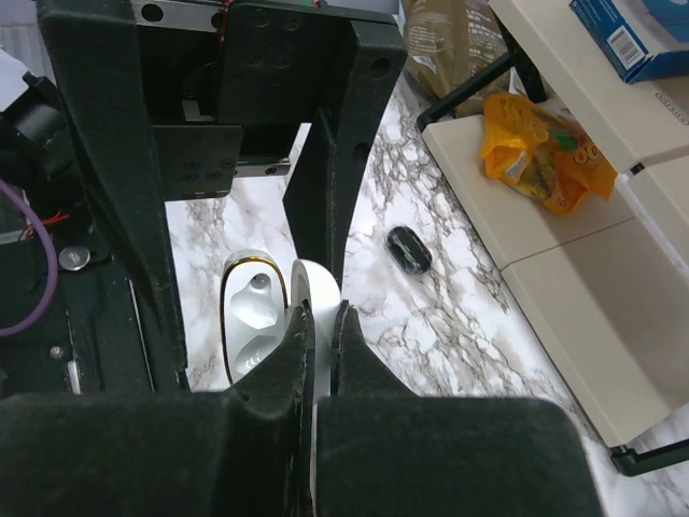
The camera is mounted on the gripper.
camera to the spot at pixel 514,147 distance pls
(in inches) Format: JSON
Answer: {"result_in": 20.3}
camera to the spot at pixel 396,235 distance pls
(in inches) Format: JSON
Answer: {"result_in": 20.5}
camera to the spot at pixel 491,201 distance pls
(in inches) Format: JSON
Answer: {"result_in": 22.3}
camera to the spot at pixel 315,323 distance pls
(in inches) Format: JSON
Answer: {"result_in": 5.1}
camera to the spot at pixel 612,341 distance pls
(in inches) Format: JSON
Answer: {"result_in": 20.0}
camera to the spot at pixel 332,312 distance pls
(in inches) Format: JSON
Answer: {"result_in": 5.4}
